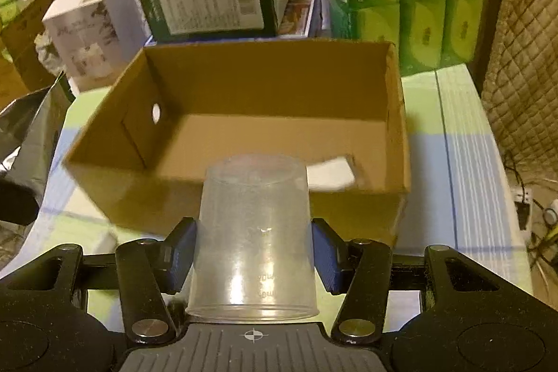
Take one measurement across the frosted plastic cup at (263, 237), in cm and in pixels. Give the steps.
Actual size ≈ 4.1 cm
Opposite edges: (197, 240), (311, 236)
Apparent size = sqrt((311 - 197)^2 + (240 - 236)^2) = 114 px
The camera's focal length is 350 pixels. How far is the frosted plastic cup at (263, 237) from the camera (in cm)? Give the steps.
Depth = focal length * actual size / apparent size = 350 * 4.1 / 114 = 12.6 cm
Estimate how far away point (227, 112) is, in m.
0.519
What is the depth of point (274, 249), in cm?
11.6
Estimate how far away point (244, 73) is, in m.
0.456
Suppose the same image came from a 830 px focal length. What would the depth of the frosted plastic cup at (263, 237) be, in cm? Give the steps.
Depth = focal length * actual size / apparent size = 830 * 4.1 / 114 = 29.9 cm
